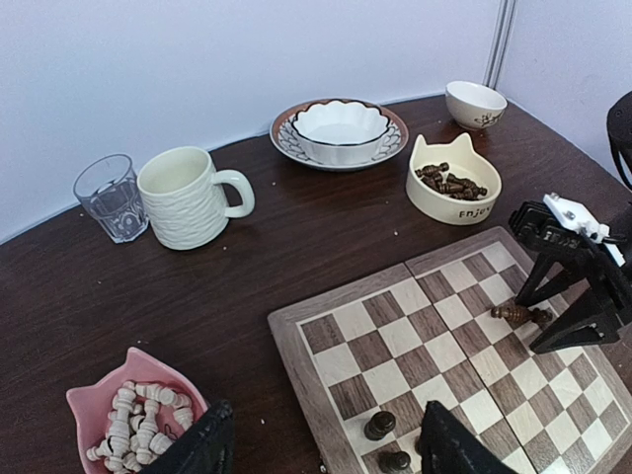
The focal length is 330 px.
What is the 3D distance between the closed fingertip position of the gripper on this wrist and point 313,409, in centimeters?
16.1

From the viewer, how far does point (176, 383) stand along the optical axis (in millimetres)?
241

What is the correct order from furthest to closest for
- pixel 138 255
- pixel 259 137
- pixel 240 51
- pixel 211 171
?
1. pixel 259 137
2. pixel 240 51
3. pixel 138 255
4. pixel 211 171

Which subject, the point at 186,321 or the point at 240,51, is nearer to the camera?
the point at 186,321

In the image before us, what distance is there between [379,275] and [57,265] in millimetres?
425

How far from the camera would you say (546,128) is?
1.918ft

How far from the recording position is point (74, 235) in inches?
15.51

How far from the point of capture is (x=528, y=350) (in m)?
0.259

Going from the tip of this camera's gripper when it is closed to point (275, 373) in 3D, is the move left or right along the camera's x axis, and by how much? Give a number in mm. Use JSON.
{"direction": "left", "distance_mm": 46}

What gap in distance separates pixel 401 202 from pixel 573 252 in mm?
251

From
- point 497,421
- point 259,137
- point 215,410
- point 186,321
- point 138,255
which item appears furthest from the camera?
point 259,137

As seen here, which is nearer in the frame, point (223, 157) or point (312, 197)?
point (312, 197)

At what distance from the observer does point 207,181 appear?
0.337 m

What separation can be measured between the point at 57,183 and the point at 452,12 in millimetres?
814

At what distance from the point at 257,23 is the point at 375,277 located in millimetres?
412

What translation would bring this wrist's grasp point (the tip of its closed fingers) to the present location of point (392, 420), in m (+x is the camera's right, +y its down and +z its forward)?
(0.041, 0.056, 0.095)

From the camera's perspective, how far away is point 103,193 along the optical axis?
32.0 centimetres

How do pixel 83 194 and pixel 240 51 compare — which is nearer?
pixel 83 194

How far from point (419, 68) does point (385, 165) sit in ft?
1.031

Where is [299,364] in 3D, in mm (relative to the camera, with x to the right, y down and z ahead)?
(-21, 97, 261)

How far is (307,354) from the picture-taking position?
26.7 cm

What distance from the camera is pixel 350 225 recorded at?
15.57 inches

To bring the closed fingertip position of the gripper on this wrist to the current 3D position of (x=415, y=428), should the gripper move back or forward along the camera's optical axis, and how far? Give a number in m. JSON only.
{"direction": "forward", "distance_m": 0.131}

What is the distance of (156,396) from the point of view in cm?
23.8

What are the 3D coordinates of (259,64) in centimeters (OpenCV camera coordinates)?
(-10.5, -29.1, 47.1)

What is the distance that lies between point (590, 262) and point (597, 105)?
1.904 feet

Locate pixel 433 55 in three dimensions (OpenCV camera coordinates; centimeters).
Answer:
(23.2, -41.0, 60.9)
